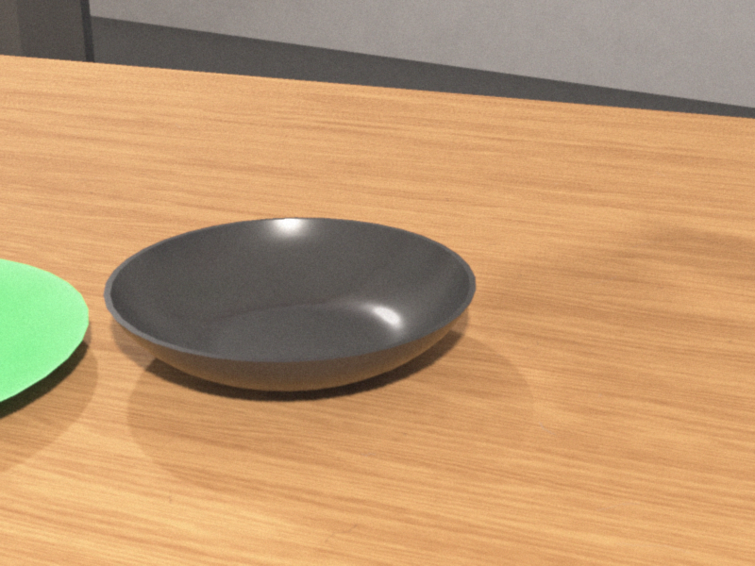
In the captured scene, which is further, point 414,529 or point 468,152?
point 468,152

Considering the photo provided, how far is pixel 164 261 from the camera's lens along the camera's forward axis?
59.9cm

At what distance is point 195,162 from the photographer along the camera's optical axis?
84.5cm

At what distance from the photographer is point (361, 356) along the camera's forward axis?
1.598ft

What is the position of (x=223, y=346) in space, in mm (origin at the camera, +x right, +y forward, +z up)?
(-72, 565, -30)

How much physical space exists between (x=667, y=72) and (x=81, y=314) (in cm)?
367.2

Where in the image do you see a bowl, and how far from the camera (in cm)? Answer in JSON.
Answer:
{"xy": [290, 300], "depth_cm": 61.3}

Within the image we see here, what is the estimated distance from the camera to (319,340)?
1.875ft

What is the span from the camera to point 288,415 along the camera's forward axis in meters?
0.513

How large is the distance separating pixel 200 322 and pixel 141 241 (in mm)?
134

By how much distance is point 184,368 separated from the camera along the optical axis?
0.504m

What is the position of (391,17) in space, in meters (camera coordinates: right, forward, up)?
(0.051, 4.508, 0.988)

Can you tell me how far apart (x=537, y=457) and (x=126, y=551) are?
0.164 m

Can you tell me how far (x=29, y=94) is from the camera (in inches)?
40.25

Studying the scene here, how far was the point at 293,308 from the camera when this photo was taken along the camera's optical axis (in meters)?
0.605

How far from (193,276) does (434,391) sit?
0.483 feet

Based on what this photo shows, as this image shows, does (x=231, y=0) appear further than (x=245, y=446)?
Yes
